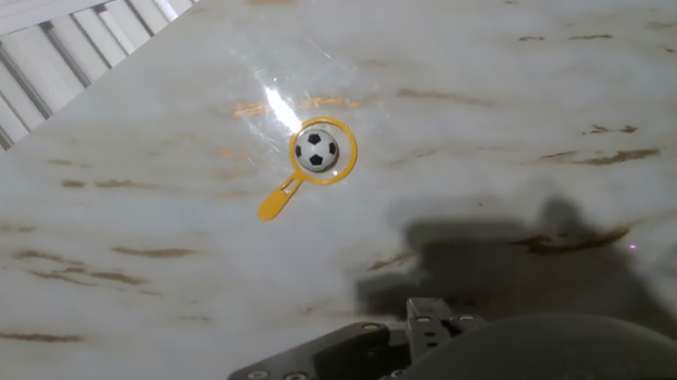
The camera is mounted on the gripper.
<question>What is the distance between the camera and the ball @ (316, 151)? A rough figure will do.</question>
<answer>41 centimeters</answer>
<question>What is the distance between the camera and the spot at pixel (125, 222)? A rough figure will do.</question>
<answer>45 centimeters</answer>
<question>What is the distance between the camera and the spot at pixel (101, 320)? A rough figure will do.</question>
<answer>45 centimeters</answer>
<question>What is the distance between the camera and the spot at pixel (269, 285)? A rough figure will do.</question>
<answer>45 centimeters</answer>
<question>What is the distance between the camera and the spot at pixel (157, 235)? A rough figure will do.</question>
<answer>45 centimeters</answer>
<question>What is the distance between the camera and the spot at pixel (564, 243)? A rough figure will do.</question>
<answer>45 centimeters</answer>
